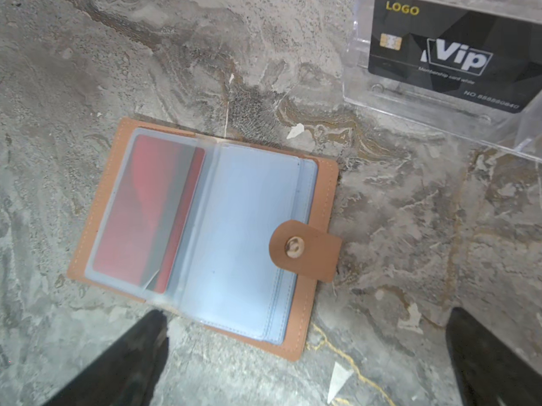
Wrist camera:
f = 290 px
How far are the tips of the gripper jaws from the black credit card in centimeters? About 13.8 cm
